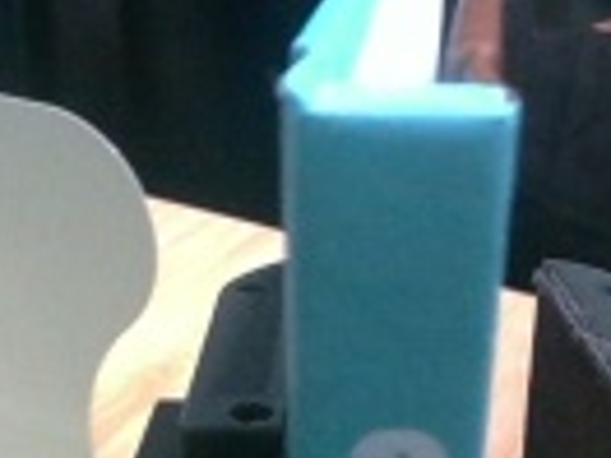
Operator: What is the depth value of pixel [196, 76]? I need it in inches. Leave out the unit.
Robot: 64.4
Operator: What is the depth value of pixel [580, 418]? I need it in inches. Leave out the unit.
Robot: 3.4
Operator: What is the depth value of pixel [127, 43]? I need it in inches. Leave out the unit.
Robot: 65.8
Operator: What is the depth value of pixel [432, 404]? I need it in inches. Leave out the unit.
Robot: 2.3
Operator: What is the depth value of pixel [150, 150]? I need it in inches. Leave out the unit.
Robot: 67.5
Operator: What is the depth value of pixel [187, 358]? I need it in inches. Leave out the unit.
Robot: 20.1
